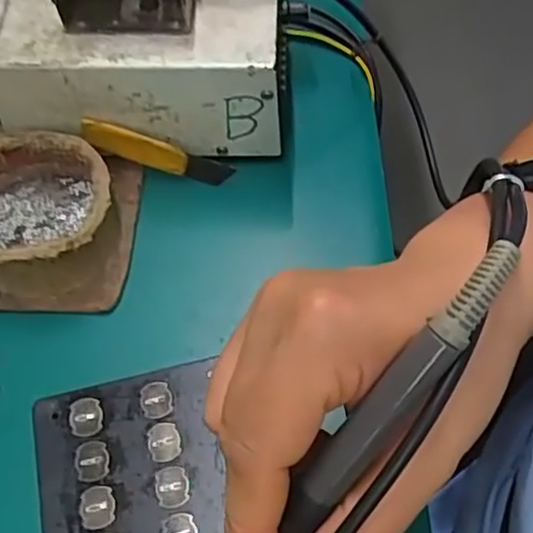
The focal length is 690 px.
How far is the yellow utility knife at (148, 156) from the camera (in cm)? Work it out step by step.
Edges: (80, 128), (229, 178)
Physical size parallel to the image plane ≈ 8.7 cm
Size in pixels = √((229 − 80)² + (178 − 128)²) = 157 px
Distance from the camera = focal length × physical size / size in pixels = 690 × 8.7 / 157 = 38.2 cm
